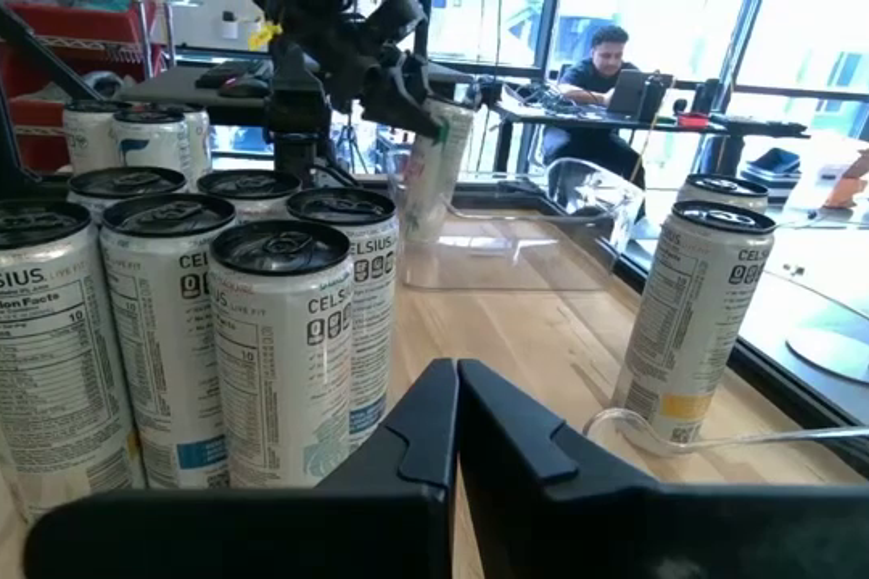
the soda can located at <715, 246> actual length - 13.9 cm
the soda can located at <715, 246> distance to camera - 27.7 cm
